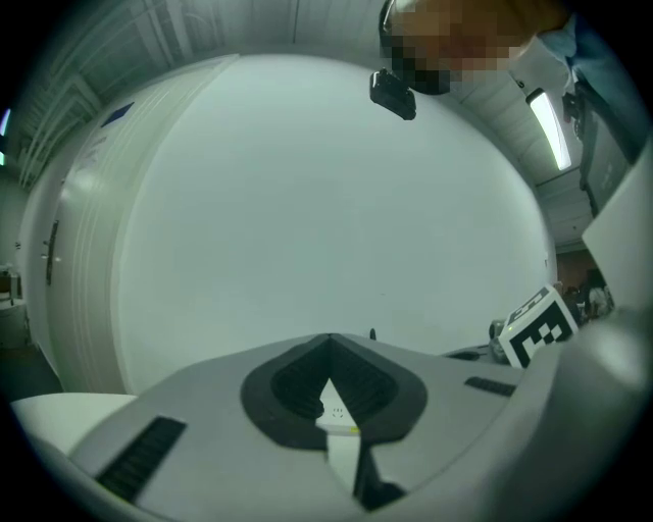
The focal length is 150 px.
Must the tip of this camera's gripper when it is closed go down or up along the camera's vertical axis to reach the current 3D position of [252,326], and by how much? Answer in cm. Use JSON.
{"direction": "down", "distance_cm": 7.0}

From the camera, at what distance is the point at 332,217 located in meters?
0.310

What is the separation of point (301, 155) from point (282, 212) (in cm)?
15.3

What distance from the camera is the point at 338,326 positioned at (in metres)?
0.286

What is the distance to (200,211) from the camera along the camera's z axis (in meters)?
0.252

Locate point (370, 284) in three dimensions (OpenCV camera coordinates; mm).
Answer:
(90, 54, 311)

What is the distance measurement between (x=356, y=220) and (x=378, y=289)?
0.153 meters

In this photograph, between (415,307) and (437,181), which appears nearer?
(415,307)

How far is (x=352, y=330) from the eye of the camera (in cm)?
29.1

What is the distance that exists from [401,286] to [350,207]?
0.212 m

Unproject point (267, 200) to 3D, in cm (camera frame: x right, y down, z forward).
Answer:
(-11.9, -11.7, 28.6)

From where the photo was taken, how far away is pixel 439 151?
44.7cm

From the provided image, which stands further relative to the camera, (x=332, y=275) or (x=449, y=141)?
(x=449, y=141)

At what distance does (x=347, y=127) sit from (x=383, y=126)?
14.1 cm

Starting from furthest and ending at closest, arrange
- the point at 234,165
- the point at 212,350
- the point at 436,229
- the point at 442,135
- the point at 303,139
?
the point at 442,135
the point at 436,229
the point at 303,139
the point at 234,165
the point at 212,350

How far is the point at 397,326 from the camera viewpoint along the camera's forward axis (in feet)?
1.028

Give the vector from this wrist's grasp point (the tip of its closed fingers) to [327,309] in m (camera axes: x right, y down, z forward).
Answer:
(-0.009, 0.043, 0.175)

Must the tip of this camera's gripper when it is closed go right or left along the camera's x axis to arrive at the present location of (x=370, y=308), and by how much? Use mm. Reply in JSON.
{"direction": "right", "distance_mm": 82}

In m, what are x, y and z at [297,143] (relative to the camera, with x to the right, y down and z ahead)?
(-0.072, -0.279, 0.316)

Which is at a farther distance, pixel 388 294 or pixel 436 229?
pixel 436 229

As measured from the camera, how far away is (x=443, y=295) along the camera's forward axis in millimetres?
355

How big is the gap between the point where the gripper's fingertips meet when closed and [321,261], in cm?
19.1

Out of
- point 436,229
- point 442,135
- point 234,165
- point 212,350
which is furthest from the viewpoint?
point 442,135

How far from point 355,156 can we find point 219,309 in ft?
1.499

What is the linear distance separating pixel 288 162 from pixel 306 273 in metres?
0.248

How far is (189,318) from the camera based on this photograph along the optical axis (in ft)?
0.732

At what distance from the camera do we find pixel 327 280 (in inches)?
11.49
